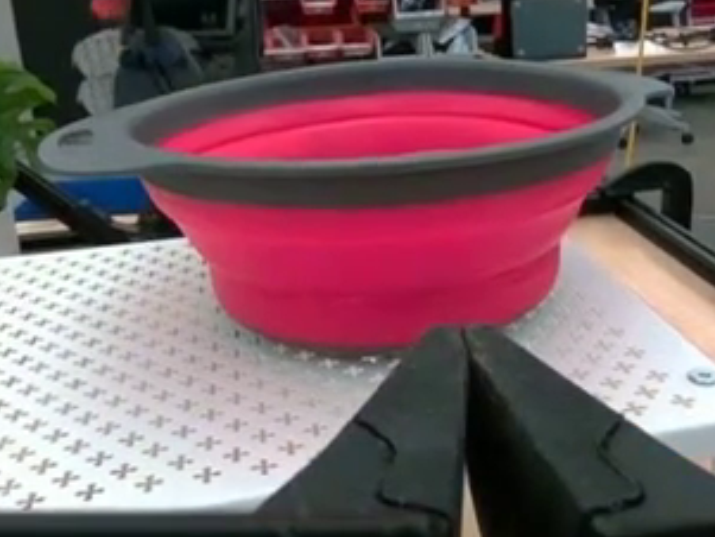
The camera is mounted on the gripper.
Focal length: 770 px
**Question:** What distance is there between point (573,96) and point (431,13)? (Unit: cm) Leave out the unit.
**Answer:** 199.5

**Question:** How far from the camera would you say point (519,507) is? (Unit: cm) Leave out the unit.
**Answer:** 7.5

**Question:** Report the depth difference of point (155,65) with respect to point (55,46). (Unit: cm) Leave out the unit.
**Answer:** -310.3

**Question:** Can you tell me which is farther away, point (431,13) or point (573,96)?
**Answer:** point (431,13)

